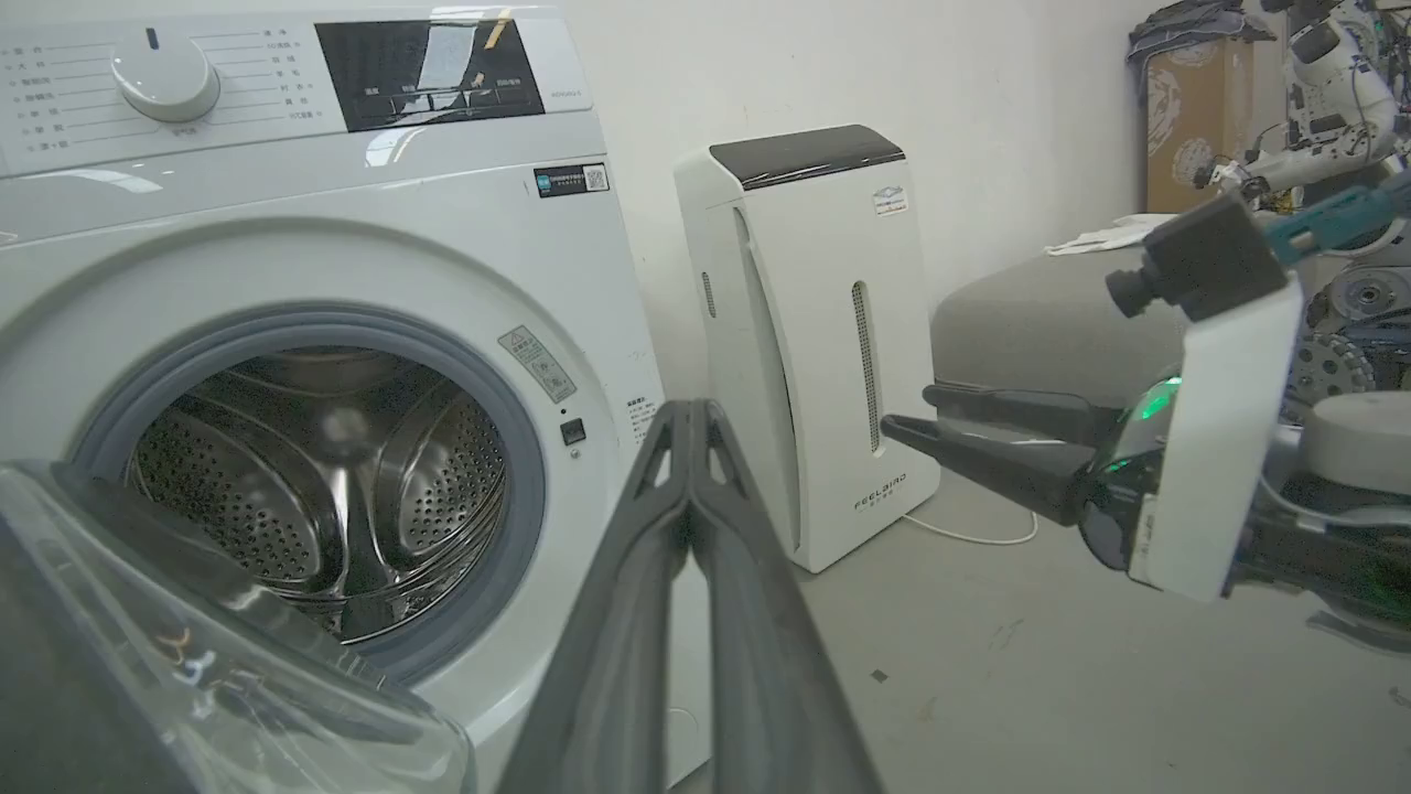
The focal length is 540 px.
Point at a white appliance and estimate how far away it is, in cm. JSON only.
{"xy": [796, 200], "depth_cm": 79.9}
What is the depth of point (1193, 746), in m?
0.565
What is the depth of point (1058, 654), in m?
0.721
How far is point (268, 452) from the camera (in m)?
0.691
